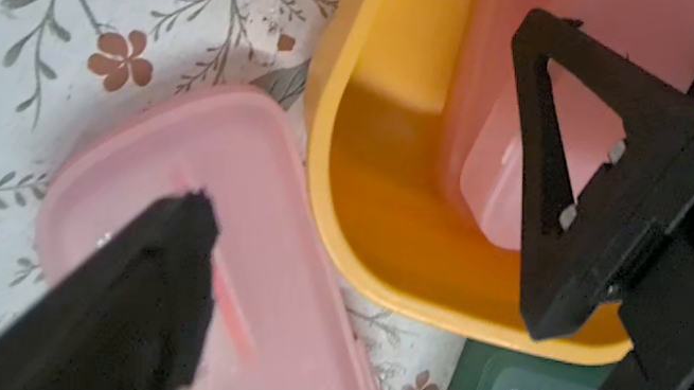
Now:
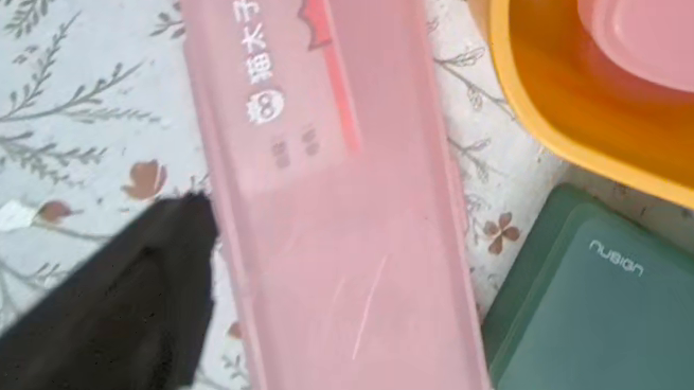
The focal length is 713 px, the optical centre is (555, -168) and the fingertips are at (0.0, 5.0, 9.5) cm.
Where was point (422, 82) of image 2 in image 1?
[315, 266]
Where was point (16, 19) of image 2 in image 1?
out of view
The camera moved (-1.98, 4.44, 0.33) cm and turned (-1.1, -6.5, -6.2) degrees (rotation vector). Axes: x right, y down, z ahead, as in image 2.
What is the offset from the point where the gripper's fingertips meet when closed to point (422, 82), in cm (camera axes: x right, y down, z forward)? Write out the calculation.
Match in image 1: (315, 266)
Lens distortion: small
Corrected for the turn = (315, 266) rotated by (1.1, 6.5, 6.2) degrees = (362, 210)
Disparity in y = 210 - 82 = 128 px
Pixels from centre = 210 - (-168) = 378 px
Depth = (focal length · move down - pixels from centre · move ahead) / disparity = (713 · 4.44 - 378 · 0.33) / 128 = (3165.72 - 124.74) / 128 = 3040.98 / 128 = 23.8 cm
Right of the camera ≈ -4.4 cm
Down from the camera ≈ 7.8 cm
Offset = (right, down, depth) - fingertips = (-4.4, 7.8, 23.8) - (0.0, 5.0, 9.5) = (-4.4, 2.8, 14.3) cm
Would the fingertips close on that exact spot? no
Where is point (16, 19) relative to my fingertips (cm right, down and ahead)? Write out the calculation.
Match in image 1: out of view, so can't triangulate
Depth ≈ 21.1 cm
Right of the camera ≈ -15.9 cm
Down from the camera ≈ 5.2 cm
Offset = (right, down, depth) - fingertips = (-15.9, 5.2, 21.1) - (0.0, 5.0, 9.5) = (-15.9, 0.2, 11.6) cm
Would the fingertips close on that exact spot? no
